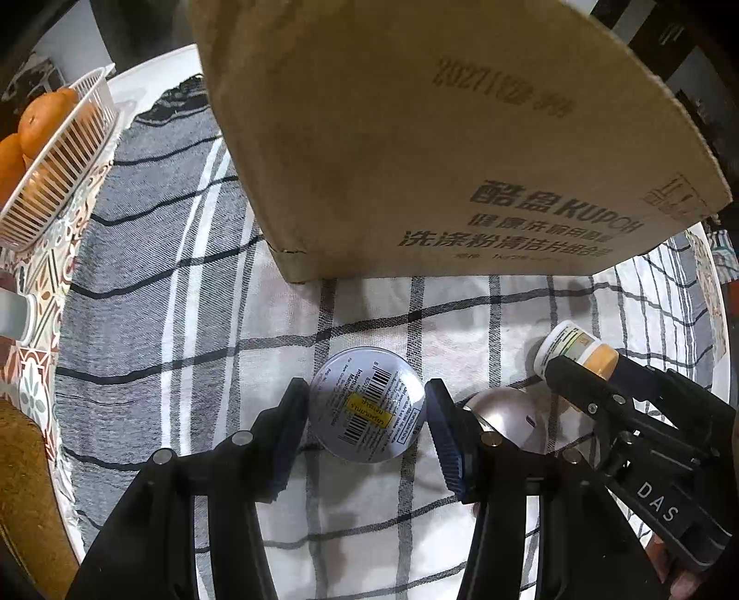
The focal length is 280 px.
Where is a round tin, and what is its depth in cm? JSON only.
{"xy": [365, 409], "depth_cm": 11.0}
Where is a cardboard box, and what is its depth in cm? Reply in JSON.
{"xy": [398, 136], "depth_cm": 5.3}
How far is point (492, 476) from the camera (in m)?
0.061
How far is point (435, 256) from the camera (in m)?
0.126
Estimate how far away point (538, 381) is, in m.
0.156
